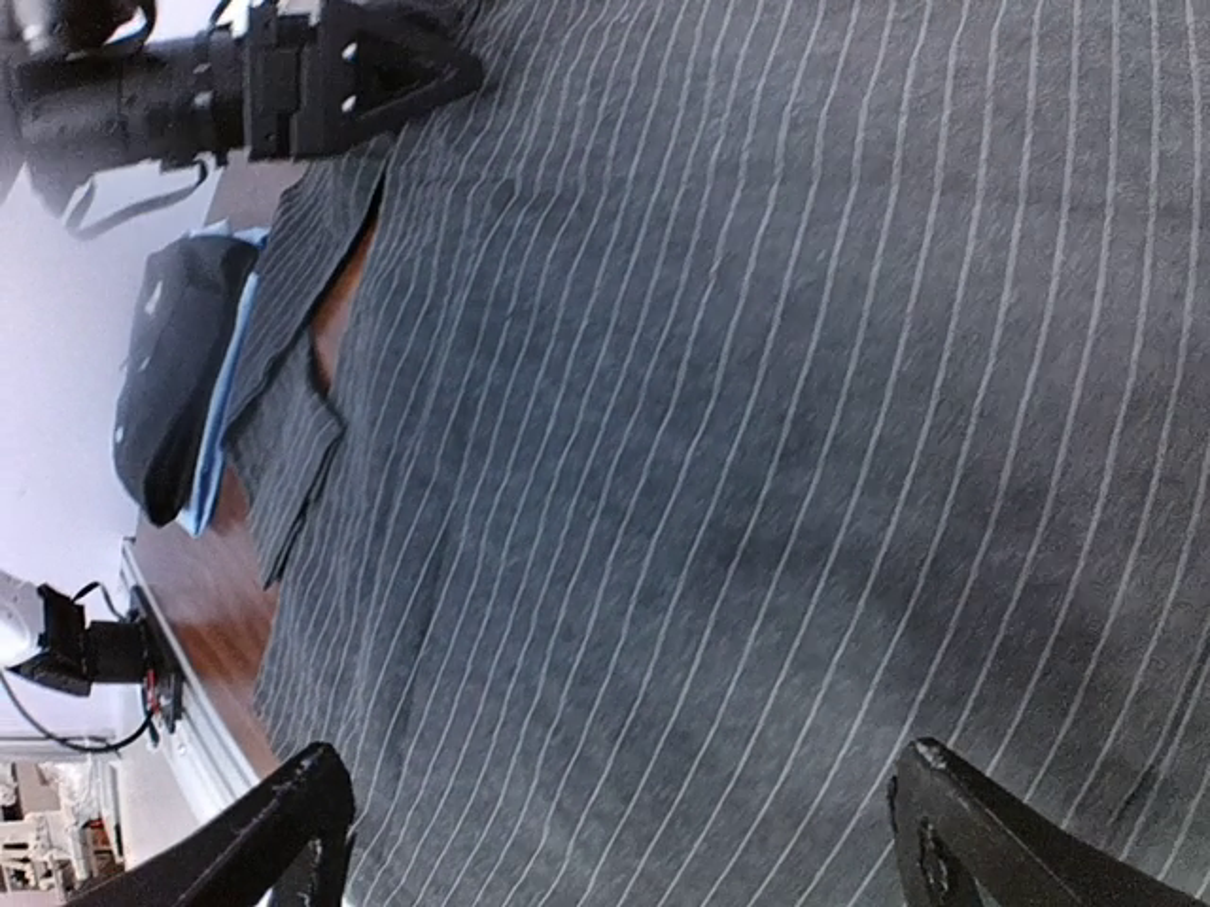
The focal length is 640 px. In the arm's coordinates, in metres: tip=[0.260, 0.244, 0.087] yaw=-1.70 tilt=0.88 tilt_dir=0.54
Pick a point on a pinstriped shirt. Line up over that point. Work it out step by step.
Pinstriped shirt: at (753, 444)
Spot straight below the gripper: (800, 713)
Error right in the picture ≈ -0.008 m
Error up in the picture ≈ 0.072 m
Picture right, in the arm's axes = (cos(yaw), sin(yaw)) = (cos(-1.70), sin(-1.70)) = (-0.129, -0.992)
Picture up, in the arm's axes = (-sin(yaw), cos(yaw)) = (0.992, -0.129)
Move = error right × picture right + error up × picture up = -0.008 × (-0.129, -0.992) + 0.072 × (0.992, -0.129) = (0.072, -0.001) m
New position = tip + move = (0.260, 0.244) + (0.072, -0.001) = (0.332, 0.243) m
Distance to move = √(0.072² + (-0.001)²) = 0.072 m
Lined up before moving (within 0.02 m)? 0.072 ≥ 0.02, so no
